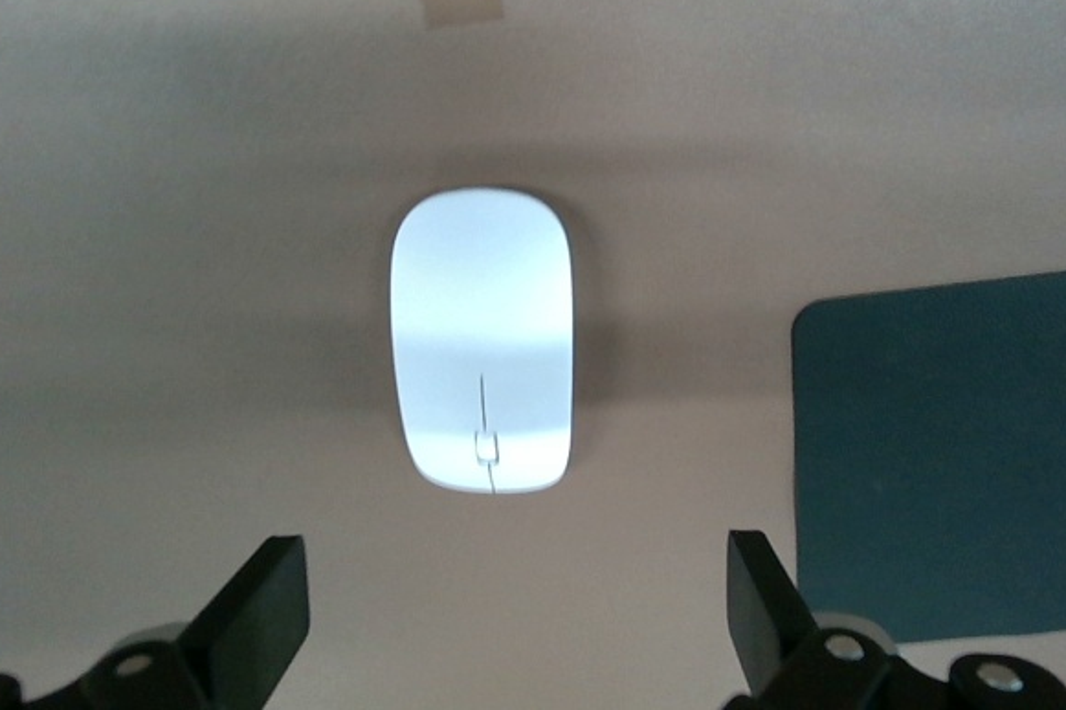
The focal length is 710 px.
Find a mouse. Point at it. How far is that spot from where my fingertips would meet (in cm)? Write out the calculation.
Where the fingertips would meet: pixel (520, 546), depth ≈ 16.4 cm
Mouse: pixel (479, 283), depth ≈ 22.7 cm
Ahead = object depth - fingertip depth = 22.7 - 16.4 = 6.3 cm
Right of the fingertips ≈ -1.7 cm
Down from the fingertips ≈ -6.0 cm
Straight-line distance = √(ahead² + right² + down²) = √(6.3² + (-1.7)² + (-6.0)²) = 8.9 cm
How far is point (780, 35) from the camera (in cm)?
21.2
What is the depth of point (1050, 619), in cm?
28.7
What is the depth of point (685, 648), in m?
0.298
